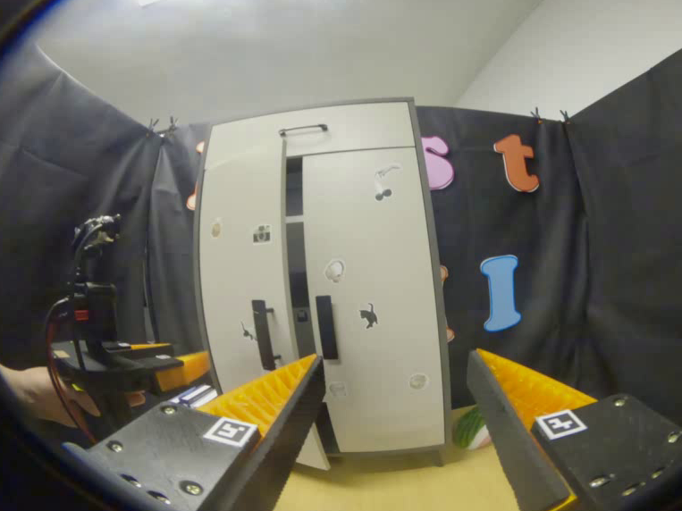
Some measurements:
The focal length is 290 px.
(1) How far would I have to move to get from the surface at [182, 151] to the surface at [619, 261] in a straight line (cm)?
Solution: 184.9 cm or so.
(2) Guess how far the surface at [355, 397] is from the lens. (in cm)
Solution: Roughly 55.4 cm.
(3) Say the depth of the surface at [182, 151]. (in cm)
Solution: The surface at [182, 151] sits about 101.4 cm away.
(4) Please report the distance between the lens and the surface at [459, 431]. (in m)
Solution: It's roughly 0.682 m from the lens.
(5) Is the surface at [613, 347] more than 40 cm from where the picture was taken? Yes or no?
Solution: Yes.
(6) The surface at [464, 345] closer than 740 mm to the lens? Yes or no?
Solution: No.
